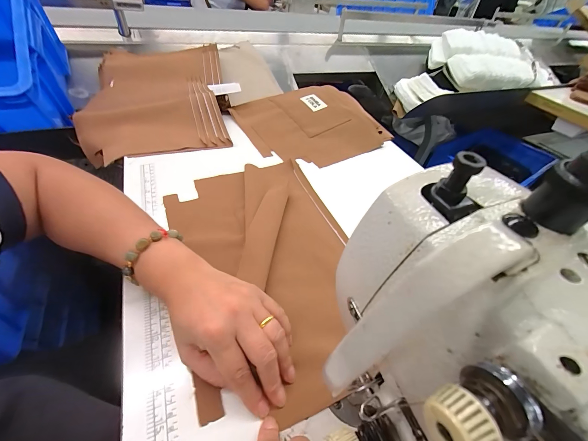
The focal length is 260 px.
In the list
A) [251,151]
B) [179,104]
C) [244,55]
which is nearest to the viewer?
[251,151]

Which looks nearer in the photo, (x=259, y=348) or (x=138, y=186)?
(x=259, y=348)

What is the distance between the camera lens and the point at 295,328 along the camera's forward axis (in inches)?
11.00

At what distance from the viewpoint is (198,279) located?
0.844ft

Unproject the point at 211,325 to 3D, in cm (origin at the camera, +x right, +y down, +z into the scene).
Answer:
(-6.7, 8.6, 21.2)

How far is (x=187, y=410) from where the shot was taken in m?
0.226

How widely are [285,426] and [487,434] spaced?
0.219m

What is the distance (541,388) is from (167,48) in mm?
1014

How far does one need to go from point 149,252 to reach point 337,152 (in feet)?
1.228

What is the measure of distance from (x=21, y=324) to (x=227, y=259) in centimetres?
59.2

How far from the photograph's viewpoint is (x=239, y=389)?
21.5 cm

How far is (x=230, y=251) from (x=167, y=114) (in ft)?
1.206

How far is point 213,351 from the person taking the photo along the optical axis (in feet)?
0.697

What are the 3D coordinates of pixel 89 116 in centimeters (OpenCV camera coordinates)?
(-39.9, -20.3, 51.1)

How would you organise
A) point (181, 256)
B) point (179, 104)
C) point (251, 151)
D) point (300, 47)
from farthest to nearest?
1. point (300, 47)
2. point (179, 104)
3. point (251, 151)
4. point (181, 256)

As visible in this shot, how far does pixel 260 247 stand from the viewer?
34.9 cm

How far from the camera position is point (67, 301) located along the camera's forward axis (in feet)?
2.480

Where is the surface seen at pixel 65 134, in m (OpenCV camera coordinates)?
(-0.435, -0.163, 0.498)

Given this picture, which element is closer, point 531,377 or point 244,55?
point 531,377

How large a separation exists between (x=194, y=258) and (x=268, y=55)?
0.842 m

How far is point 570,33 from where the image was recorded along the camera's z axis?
4.533 ft

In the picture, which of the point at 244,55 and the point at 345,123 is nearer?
the point at 345,123

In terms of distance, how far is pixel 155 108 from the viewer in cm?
53.8
